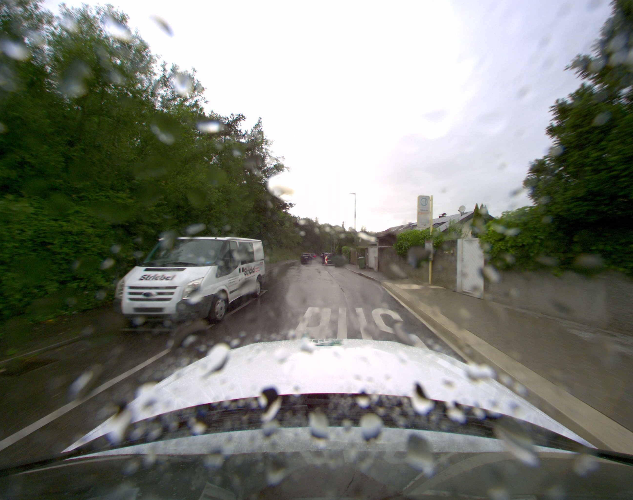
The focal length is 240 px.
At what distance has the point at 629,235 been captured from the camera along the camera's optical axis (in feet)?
11.9

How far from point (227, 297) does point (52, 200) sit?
18.6ft

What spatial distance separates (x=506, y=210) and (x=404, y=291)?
359 cm

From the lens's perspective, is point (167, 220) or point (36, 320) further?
point (167, 220)

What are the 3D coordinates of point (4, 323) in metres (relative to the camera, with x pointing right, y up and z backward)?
(-5.86, -1.37, -4.58)

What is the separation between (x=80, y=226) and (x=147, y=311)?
11.8 ft

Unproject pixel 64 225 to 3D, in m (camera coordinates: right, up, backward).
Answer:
(-6.11, 0.58, -5.89)

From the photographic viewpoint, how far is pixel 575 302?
455 cm

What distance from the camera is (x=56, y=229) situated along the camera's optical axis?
18.9 feet

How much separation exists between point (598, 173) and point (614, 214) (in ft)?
3.79

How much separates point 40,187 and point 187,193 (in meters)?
3.81

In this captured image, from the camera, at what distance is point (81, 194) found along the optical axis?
6.72 m

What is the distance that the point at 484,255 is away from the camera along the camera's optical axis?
6.87 m

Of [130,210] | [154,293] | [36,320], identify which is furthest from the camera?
[130,210]

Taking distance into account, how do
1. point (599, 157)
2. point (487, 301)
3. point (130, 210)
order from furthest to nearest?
1. point (130, 210)
2. point (487, 301)
3. point (599, 157)

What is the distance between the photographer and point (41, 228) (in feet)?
18.4

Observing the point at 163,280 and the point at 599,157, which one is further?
the point at 163,280

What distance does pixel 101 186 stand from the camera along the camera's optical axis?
6.86 m

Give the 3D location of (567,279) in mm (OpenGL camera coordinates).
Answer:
(5032, -580, -4667)

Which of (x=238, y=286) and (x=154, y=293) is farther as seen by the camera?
(x=238, y=286)

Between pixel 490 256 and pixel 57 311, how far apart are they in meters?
10.8

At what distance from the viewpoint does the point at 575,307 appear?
451 cm

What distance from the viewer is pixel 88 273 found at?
6.24 metres
